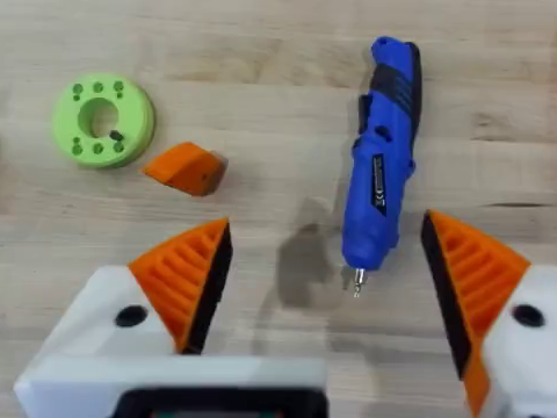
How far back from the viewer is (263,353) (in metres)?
0.387

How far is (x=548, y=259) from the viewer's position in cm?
36.2

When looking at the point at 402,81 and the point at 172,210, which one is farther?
the point at 172,210

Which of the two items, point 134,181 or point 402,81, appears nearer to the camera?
point 402,81

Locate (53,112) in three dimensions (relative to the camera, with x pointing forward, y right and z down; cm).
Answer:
(41.0, -20.5, -9.0)

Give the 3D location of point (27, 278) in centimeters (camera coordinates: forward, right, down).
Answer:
(41.9, -23.3, 6.4)

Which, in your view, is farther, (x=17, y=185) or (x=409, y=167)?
(x=17, y=185)

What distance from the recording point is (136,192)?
41.4cm

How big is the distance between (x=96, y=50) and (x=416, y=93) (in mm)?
311

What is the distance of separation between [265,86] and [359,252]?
18.4cm

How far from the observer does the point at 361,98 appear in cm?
37.1

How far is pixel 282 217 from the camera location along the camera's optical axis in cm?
39.4

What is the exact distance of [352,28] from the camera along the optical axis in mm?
402

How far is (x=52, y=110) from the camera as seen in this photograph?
0.432 metres

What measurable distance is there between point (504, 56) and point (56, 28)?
1.436 feet

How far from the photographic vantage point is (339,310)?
1.248 feet

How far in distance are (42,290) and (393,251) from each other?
1.073 feet
